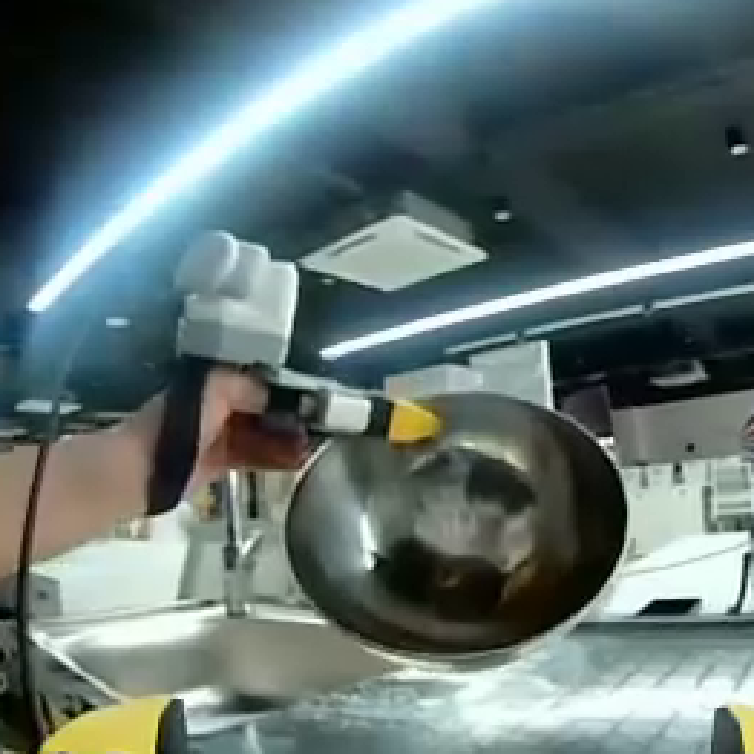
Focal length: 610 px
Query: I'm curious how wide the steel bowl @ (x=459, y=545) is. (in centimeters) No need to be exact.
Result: For the steel bowl @ (x=459, y=545), the width is 20 cm.
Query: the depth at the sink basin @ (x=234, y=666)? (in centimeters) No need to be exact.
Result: Seen from the camera, the sink basin @ (x=234, y=666) lies at a depth of 77 cm.
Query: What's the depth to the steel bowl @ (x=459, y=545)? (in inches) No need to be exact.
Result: The range from the camera to the steel bowl @ (x=459, y=545) is 15 in.
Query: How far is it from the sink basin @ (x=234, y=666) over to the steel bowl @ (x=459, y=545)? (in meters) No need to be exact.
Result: Straight-line distance, the sink basin @ (x=234, y=666) to the steel bowl @ (x=459, y=545): 0.56 m.
